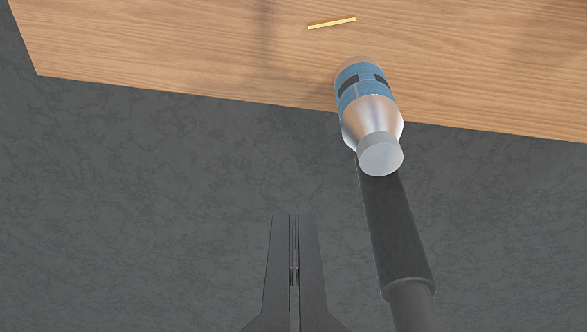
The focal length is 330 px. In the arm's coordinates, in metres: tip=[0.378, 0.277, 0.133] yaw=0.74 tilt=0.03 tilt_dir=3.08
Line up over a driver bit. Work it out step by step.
Driver bit: pixel (331, 22)
Spot straight below the gripper: (297, 36)
Error right in the picture ≈ 0.029 m
Error up in the picture ≈ 0.013 m
Picture right, in the arm's axes = (cos(yaw), sin(yaw)) = (cos(0.74), sin(0.74)) = (0.738, 0.674)
Picture up, in the arm's axes = (-sin(yaw), cos(yaw)) = (-0.674, 0.738)
Move = error right * picture right + error up * picture up = 0.029 * (0.738, 0.674) + 0.013 * (-0.674, 0.738) = (0.013, 0.029) m
Goal = tip + move = (0.378, 0.277) + (0.013, 0.029) = (0.391, 0.306) m
Length of the move = sqrt(0.013^2 + 0.029^2) = 0.032 m
Lined up before moving (within 0.02 m)? 0.032 >= 0.02, so no
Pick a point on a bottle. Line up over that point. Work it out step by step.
Bottle: pixel (369, 115)
Spot straight below the gripper: (297, 36)
Error right in the picture ≈ 0.051 m
Error up in the picture ≈ -0.022 m
Picture right, in the arm's axes = (cos(yaw), sin(yaw)) = (cos(0.74), sin(0.74)) = (0.738, 0.674)
Picture up, in the arm's axes = (-sin(yaw), cos(yaw)) = (-0.674, 0.738)
Move = error right * picture right + error up * picture up = 0.051 * (0.738, 0.674) + (-0.022) * (-0.674, 0.738) = (0.052, 0.018) m
Goal = tip + move = (0.378, 0.277) + (0.052, 0.018) = (0.430, 0.295) m
Length of the move = sqrt(0.052^2 + 0.018^2) = 0.055 m
Lined up before moving (within 0.02 m)? 0.055 >= 0.02, so no
